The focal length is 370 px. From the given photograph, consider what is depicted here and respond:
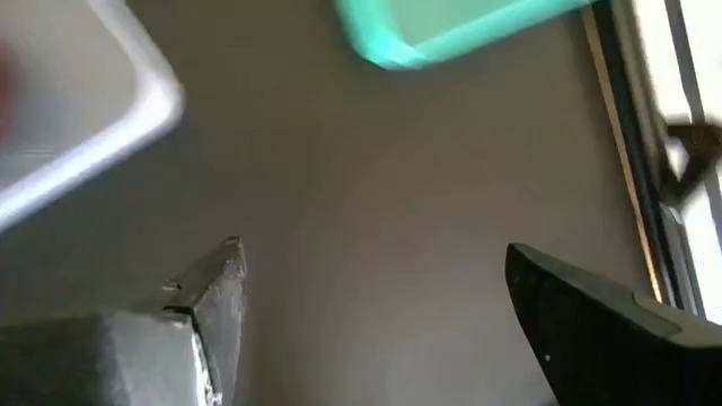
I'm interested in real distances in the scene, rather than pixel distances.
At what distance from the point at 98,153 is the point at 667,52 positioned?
423 millimetres

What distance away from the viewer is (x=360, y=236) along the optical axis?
0.26m

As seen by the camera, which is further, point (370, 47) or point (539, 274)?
point (370, 47)

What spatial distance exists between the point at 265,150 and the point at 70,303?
149 millimetres

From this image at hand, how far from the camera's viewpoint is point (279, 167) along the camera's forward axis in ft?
0.79

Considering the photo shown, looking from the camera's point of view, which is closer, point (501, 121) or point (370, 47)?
point (370, 47)

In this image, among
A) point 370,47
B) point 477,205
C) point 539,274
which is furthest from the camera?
point 477,205

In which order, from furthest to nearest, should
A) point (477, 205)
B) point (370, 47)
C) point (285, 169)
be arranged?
point (477, 205) → point (285, 169) → point (370, 47)

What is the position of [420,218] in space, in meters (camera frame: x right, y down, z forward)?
(0.042, 0.010, 0.270)

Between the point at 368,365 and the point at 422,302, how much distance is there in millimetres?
62

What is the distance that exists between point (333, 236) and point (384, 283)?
0.05 m

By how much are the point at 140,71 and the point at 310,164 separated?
0.11 metres

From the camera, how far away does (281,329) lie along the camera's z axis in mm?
255

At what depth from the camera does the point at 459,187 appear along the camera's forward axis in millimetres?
276

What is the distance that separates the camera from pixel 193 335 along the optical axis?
6.3cm

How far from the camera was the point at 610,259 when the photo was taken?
1.048 ft

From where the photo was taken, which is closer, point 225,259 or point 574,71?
point 225,259

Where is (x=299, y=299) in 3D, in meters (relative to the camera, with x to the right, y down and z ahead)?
(-0.044, 0.066, 0.255)

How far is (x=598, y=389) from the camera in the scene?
6.9 centimetres

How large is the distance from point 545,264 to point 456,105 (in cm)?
20.0

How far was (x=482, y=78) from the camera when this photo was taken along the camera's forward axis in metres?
0.27

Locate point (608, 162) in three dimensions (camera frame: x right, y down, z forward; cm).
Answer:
(20.6, -3.5, 30.6)

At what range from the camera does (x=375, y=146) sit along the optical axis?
0.838 feet
